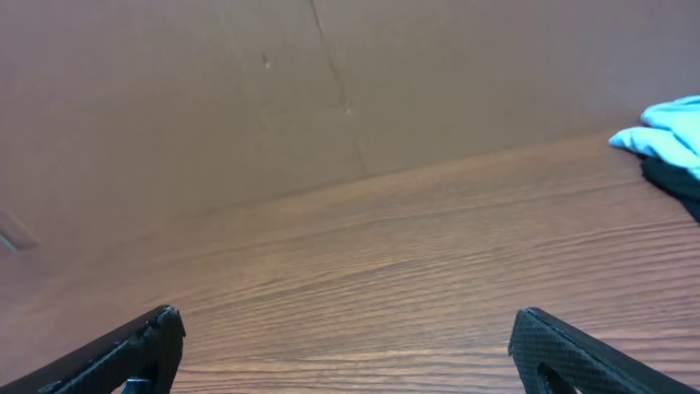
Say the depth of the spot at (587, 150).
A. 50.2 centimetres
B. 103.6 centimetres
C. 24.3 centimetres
A
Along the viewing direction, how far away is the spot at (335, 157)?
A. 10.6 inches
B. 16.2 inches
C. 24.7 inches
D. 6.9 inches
C
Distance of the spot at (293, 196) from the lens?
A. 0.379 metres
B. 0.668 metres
B
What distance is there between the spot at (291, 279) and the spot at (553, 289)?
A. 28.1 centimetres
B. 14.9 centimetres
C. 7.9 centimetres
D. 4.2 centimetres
A
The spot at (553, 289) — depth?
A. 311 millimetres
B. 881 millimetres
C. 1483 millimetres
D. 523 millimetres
A
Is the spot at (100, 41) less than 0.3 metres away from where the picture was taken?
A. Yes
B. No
B
